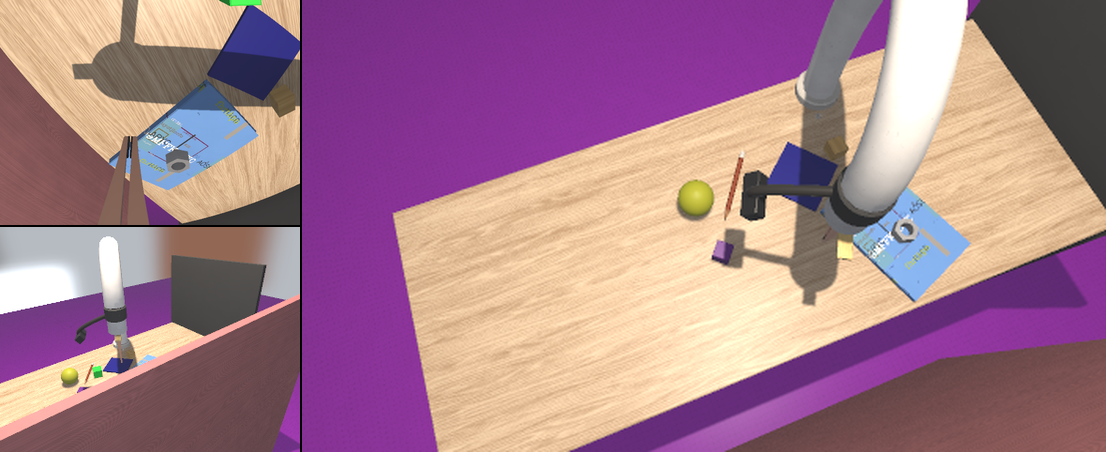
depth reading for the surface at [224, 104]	27.6cm
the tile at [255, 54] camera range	23.1cm
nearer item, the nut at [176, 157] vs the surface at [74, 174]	the nut at [176, 157]
